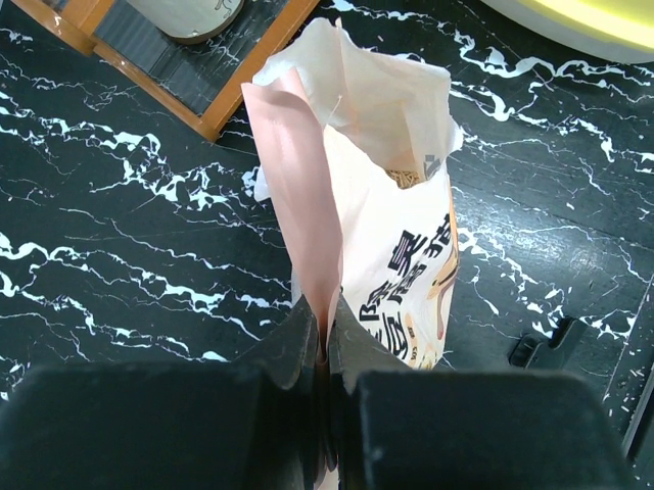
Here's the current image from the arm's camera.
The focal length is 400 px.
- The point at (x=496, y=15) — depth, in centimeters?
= 36.8
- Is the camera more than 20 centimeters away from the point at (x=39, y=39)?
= yes
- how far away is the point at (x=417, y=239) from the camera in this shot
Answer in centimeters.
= 18.8
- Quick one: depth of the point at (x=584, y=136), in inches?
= 14.3
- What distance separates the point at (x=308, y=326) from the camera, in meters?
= 0.103
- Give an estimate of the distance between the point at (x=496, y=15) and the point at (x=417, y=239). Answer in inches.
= 11.9
